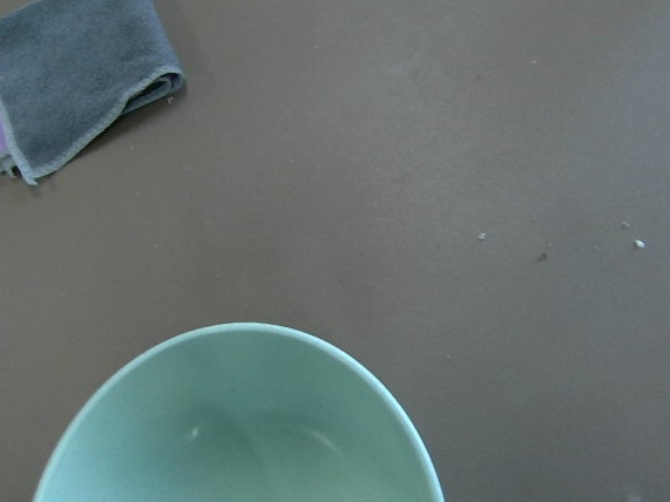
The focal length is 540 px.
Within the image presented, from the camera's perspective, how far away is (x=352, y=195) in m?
0.26

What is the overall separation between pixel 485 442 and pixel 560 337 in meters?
0.05

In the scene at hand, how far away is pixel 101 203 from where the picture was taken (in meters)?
0.29

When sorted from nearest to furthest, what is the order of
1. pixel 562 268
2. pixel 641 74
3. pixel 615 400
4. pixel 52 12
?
1. pixel 615 400
2. pixel 562 268
3. pixel 641 74
4. pixel 52 12

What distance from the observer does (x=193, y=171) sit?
0.941 feet

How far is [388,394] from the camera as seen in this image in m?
0.22

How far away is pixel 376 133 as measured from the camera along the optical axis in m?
0.27

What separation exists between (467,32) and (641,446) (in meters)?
0.21

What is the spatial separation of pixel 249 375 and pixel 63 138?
7.62 inches

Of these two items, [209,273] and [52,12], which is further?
[52,12]

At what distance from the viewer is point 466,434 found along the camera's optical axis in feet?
0.68

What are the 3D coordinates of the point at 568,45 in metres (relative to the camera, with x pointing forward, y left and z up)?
(0.264, -0.113, 0.100)

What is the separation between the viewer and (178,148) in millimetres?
295

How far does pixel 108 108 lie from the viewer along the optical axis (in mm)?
303

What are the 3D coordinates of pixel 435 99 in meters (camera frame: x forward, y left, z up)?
(0.269, -0.050, 0.075)

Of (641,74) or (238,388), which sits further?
(641,74)

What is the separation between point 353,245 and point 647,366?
4.95 inches

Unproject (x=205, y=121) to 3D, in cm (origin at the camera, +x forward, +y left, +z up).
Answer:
(29.8, 7.1, 7.1)

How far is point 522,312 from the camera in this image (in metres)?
0.22

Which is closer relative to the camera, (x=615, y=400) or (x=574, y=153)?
(x=615, y=400)

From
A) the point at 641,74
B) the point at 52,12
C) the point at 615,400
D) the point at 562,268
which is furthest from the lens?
the point at 52,12

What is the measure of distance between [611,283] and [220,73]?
0.23 meters

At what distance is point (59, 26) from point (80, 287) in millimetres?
182
